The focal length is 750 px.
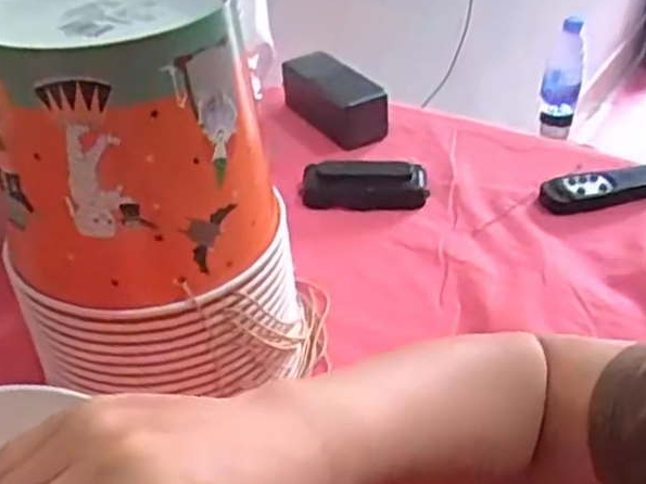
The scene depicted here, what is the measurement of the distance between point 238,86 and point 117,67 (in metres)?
0.070

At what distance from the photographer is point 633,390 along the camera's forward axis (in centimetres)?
33.3

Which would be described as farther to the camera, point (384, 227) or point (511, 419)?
point (384, 227)

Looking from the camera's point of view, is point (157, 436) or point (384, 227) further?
point (384, 227)

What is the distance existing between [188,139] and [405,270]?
0.272m

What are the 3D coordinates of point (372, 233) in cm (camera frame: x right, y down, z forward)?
(4.2, -0.7, 62.6)

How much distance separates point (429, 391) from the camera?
326 mm

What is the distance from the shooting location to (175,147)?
351 mm

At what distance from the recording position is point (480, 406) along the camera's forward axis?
0.344 meters

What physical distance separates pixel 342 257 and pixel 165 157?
0.273 m

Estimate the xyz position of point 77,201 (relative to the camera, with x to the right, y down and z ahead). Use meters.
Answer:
(-0.115, -0.019, 0.353)

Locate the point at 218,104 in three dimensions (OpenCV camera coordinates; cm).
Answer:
(-5.0, -6.6, 36.3)

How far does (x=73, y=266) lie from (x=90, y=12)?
0.422ft

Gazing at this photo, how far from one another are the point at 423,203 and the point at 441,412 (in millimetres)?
359

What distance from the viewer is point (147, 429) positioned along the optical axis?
0.688 feet

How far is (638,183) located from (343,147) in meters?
0.272

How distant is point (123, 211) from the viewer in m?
0.355

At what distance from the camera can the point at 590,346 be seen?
0.392 m

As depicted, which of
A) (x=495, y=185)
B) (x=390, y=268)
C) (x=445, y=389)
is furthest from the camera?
(x=495, y=185)

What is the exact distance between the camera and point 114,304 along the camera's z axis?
15.02 inches

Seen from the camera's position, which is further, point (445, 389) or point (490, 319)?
point (490, 319)

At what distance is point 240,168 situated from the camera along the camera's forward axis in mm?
387

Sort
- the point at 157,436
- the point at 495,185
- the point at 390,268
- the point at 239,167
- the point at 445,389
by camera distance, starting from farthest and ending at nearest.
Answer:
the point at 495,185 > the point at 390,268 > the point at 239,167 > the point at 445,389 > the point at 157,436
